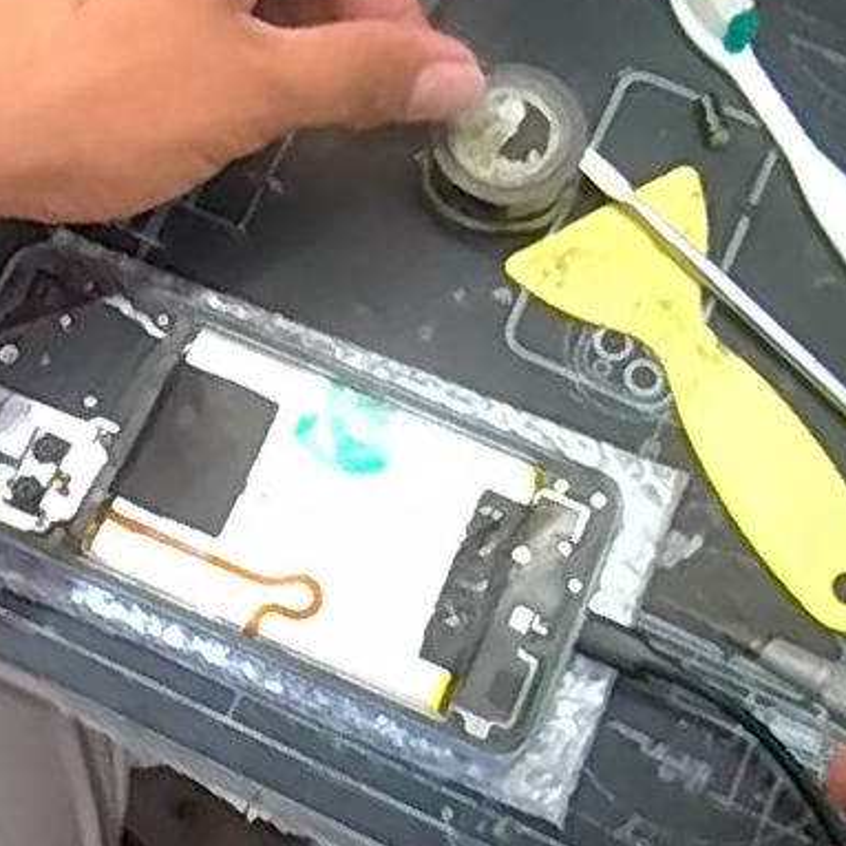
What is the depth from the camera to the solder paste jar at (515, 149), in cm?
34.9
